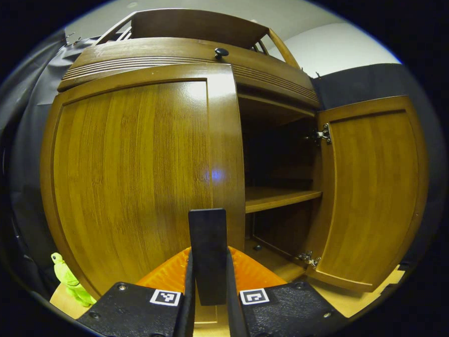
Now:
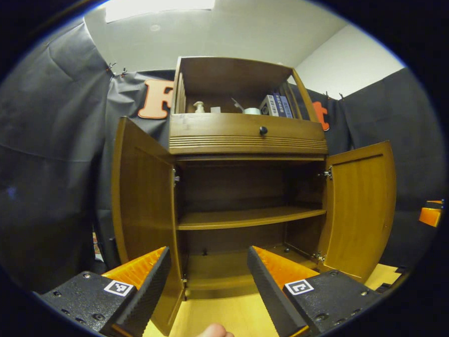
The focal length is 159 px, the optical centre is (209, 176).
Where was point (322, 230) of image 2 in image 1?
[314, 222]
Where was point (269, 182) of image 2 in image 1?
hidden
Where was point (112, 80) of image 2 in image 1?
[63, 49]
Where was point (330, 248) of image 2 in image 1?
[327, 247]
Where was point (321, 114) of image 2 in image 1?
hidden
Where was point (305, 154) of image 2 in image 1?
[290, 100]
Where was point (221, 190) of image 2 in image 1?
hidden
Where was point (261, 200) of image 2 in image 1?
hidden
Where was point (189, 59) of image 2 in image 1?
[145, 12]
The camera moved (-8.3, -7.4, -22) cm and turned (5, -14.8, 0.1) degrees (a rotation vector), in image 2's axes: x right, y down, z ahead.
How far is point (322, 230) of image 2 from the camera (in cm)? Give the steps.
Match in image 1: (314, 222)
Lens distortion: too large to triangulate
Depth by eye ≈ 45.9 cm
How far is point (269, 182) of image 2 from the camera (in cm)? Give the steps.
Match in image 1: hidden, so can't triangulate
Depth by eye ≈ 78.5 cm
